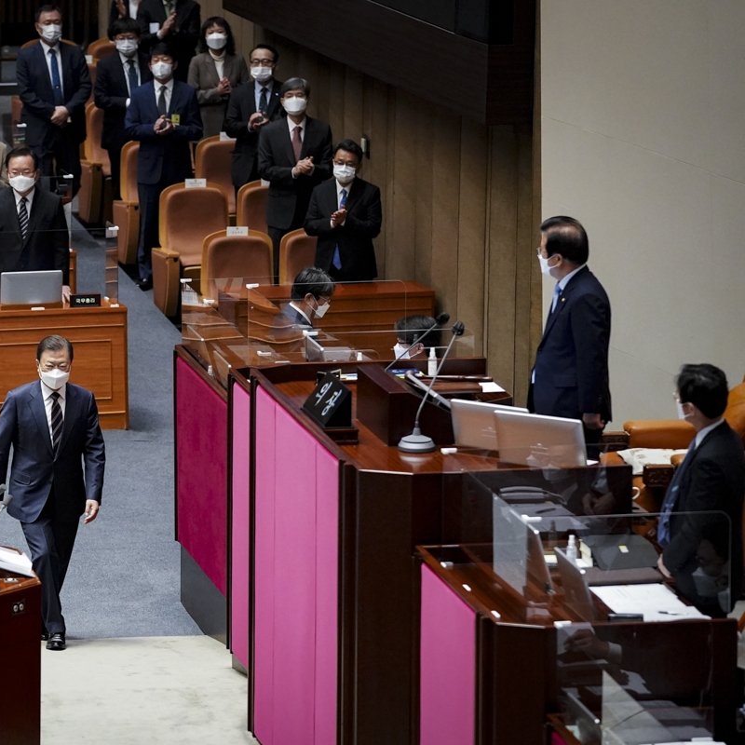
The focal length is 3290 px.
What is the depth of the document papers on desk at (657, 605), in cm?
807.0
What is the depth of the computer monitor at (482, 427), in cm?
964.1
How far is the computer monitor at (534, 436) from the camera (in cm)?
910.2
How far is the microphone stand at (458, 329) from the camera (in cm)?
978.9
